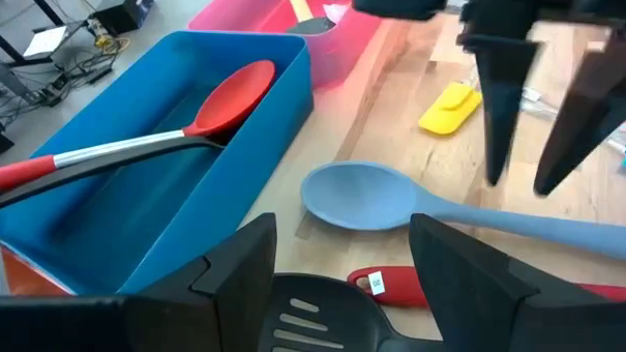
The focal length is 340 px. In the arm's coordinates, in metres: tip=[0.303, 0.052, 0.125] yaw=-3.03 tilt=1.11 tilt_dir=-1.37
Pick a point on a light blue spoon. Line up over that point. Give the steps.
Light blue spoon: at (362, 195)
Spot straight below the gripper: (369, 335)
Gap right in the image ≈ 0.006 m, ignoring height (the point only appears left of the landing spot because of the viewpoint)
Gap up in the image ≈ 0.093 m
Image right, in the arm's axes = (cos(yaw), sin(yaw)) = (cos(-3.03), sin(-3.03)) = (-0.994, -0.111)
Image up, in the arm's axes = (-sin(yaw), cos(yaw)) = (0.111, -0.994)
Move = gap right · image right + gap up · image up = 0.006 · (-0.994, -0.111) + 0.093 · (0.111, -0.994) = (0.004, -0.093) m
Goal = tip + move = (0.303, 0.052) + (0.004, -0.093) = (0.307, -0.041) m
Length of the move = √(0.004² + (-0.093)²) = 0.093 m
Lined up before the move (within 0.02 m)? 0.093 ≥ 0.02, so no
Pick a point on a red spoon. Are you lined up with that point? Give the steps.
Red spoon: at (233, 93)
Spot straight below the gripper: (369, 335)
Gap right in the image ≈ -0.105 m
Gap up in the image ≈ 0.219 m
Image right, in the arm's axes = (cos(yaw), sin(yaw)) = (cos(-3.03), sin(-3.03)) = (-0.994, -0.111)
Image up, in the arm's axes = (-sin(yaw), cos(yaw)) = (0.111, -0.994)
Move = gap right · image right + gap up · image up = -0.105 · (-0.994, -0.111) + 0.219 · (0.111, -0.994) = (0.129, -0.206) m
Goal = tip + move = (0.303, 0.052) + (0.129, -0.206) = (0.432, -0.154) m
Length of the move = √(0.129² + (-0.206)²) = 0.243 m
Lined up (within 0.02 m)? 0.243 ≥ 0.02, so no
